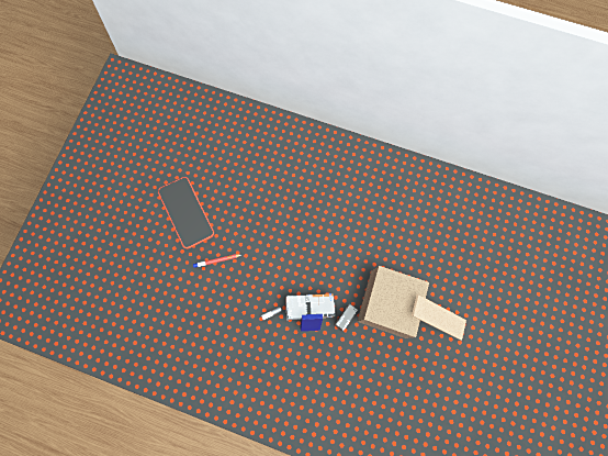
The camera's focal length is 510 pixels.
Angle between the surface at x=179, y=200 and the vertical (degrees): 90
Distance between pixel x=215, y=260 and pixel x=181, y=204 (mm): 155
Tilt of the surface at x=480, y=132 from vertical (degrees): 0
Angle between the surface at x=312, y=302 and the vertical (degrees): 90
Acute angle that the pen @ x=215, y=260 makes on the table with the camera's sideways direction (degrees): 15
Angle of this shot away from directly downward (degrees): 14
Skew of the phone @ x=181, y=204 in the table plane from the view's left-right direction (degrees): 62
